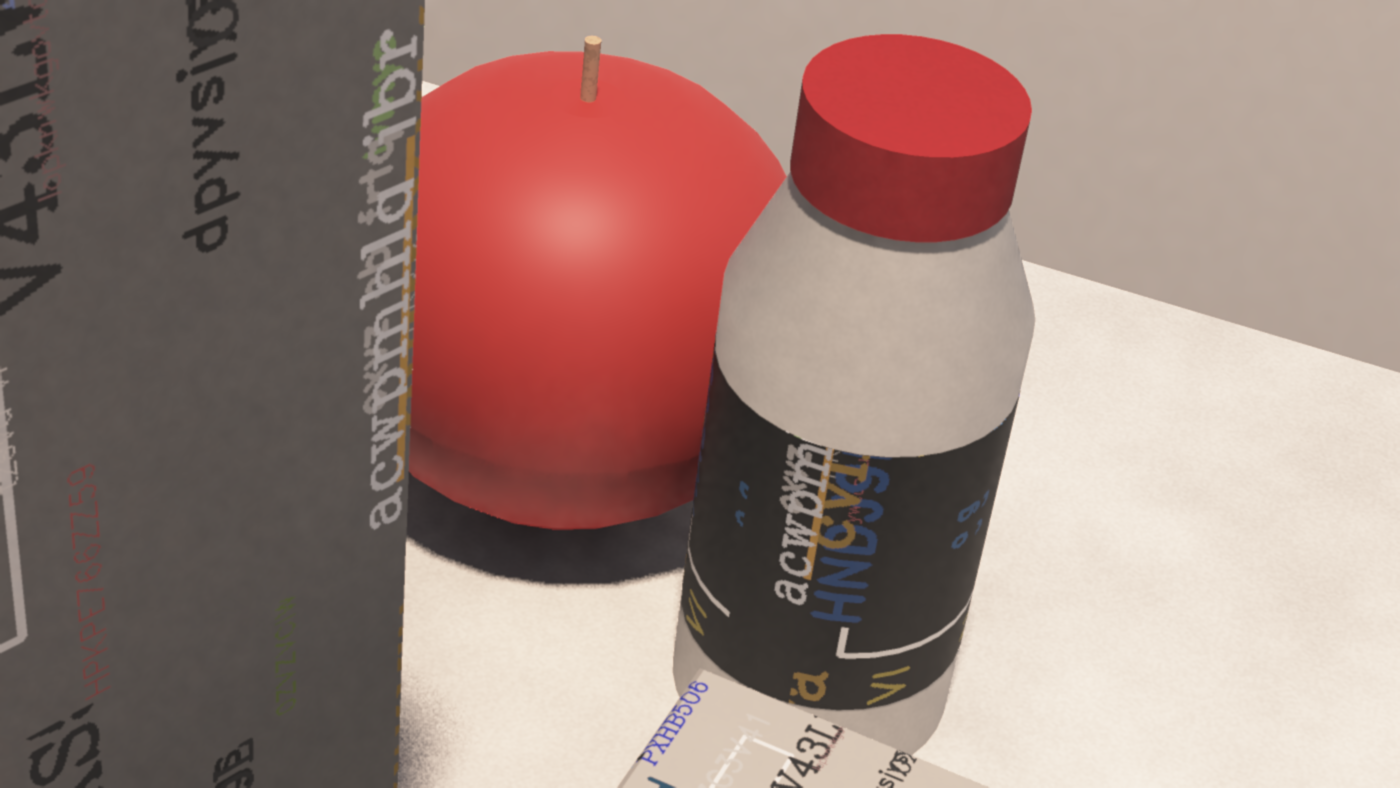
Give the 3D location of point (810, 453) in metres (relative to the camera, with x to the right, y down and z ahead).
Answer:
(0.015, 0.008, 0.322)

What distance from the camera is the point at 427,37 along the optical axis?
0.832m

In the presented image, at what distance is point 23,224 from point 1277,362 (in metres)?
0.300

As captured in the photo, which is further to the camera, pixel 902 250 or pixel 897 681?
pixel 897 681

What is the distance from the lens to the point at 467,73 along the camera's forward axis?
1.246 ft

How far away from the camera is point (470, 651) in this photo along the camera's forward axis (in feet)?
1.225

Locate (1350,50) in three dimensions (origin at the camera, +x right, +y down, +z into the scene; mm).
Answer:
(193, -102, 711)

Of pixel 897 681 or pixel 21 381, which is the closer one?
pixel 21 381

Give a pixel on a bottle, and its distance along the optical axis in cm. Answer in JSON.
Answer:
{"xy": [863, 393], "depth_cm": 31.4}

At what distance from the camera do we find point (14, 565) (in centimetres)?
22.8

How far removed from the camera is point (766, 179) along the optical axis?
0.372 m

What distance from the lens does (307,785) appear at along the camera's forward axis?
283 millimetres

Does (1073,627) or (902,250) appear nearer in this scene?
(902,250)

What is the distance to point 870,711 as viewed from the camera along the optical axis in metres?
0.352

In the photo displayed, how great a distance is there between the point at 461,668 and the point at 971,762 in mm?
80

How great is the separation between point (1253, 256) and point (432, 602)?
44.6cm

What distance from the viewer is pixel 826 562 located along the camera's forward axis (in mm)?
333
